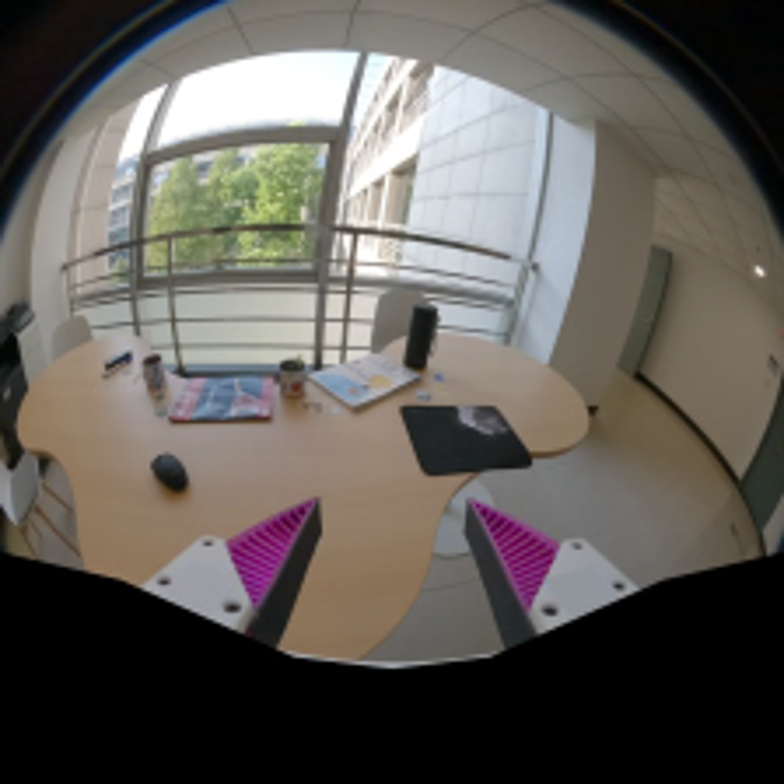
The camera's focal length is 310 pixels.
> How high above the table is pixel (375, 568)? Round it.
0 in
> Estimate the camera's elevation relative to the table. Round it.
18 in
